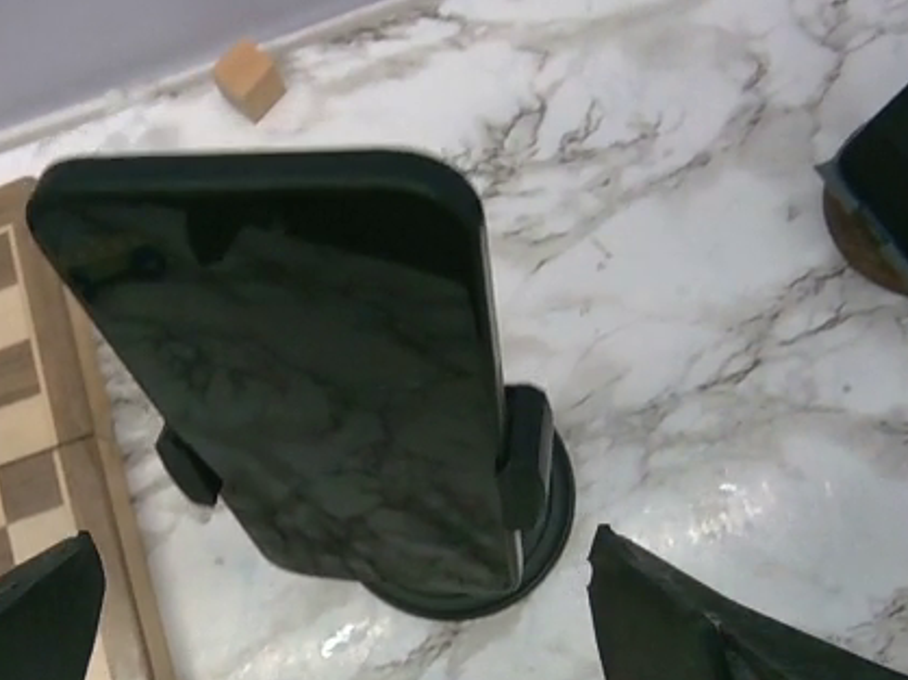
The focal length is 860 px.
Suppose the small wooden cube at [248, 79] and the black phone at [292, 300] were aligned directly in front of the lens, one behind the other. Which would hide the other, the small wooden cube at [248, 79] or the black phone?
[A] the black phone [B] the small wooden cube
[A] the black phone
A stop to keep the small wooden cube at [248, 79] from being dragged toward the gripper should go on which side of the small wooden cube at [248, 79], right or left, in the camera's view?
[A] left [B] right
[B] right
If this photo were printed on thin paper and viewed from the printed side, on which side would the black phone be: right or left?
[A] left [B] right
[A] left
Suppose the small wooden cube at [248, 79] is slid to the left in the camera's view while the gripper stays still. Relative to the gripper, is the small wooden cube at [248, 79] moving toward it or away from it?
[A] away from it [B] toward it
[A] away from it
With y measured upward from the image's bottom edge, which of the black phone or the small wooden cube at [248, 79] comes first when sorting by y descending?
[A] the black phone [B] the small wooden cube
[B] the small wooden cube
Right or left: which direction should I push the black phone to widen its gap from the photo's centre line?
[A] left [B] right
[A] left
